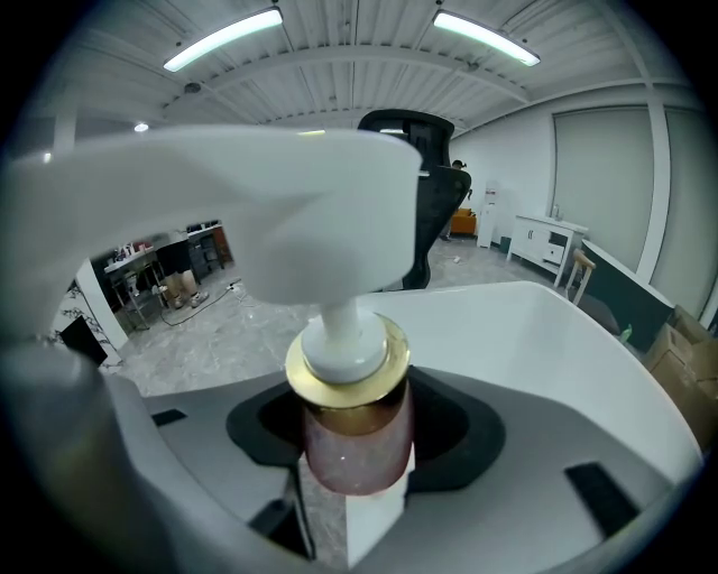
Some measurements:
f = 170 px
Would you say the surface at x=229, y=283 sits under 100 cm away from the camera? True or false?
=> false
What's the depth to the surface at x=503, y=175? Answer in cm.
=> 230.0 cm
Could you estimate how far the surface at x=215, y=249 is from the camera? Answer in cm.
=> 248.0 cm
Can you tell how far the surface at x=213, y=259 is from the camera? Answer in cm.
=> 257.1 cm
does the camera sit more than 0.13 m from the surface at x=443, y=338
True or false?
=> true
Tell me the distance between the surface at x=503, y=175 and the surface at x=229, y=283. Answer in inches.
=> 194.1 in
